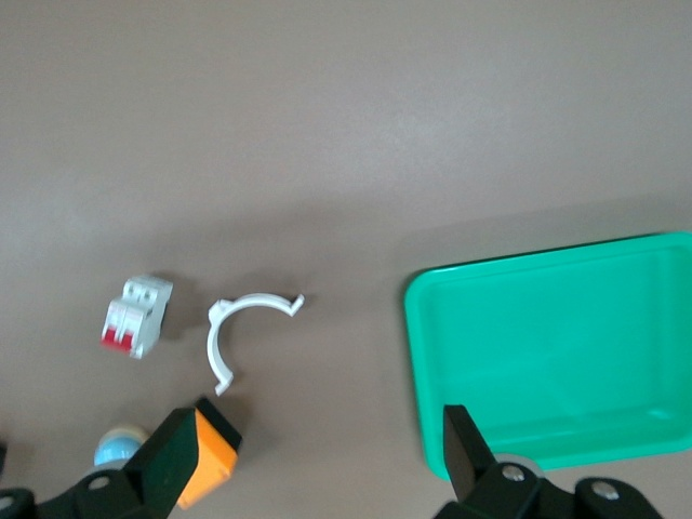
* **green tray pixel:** <424, 357>
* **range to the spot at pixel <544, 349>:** 49.7 cm
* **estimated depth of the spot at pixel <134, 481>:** 11.1 cm
